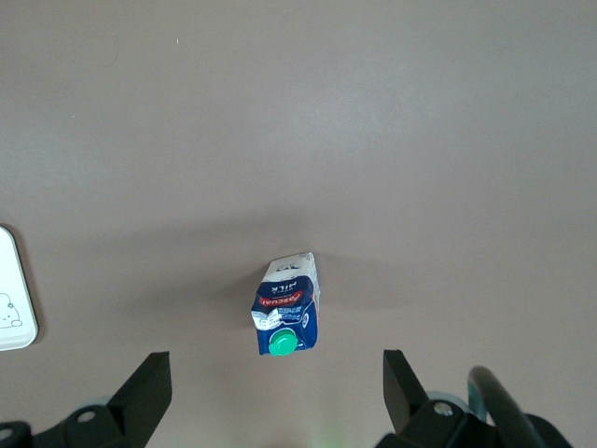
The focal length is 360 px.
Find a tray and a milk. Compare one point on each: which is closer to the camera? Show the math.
Tray: pixel (12, 299), depth ≈ 61.7 cm
Milk: pixel (286, 315), depth ≈ 42.1 cm
Comparison: 42.1 < 61.7
Closer: milk
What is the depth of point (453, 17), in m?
0.556
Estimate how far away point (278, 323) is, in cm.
42.2
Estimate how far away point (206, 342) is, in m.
0.644
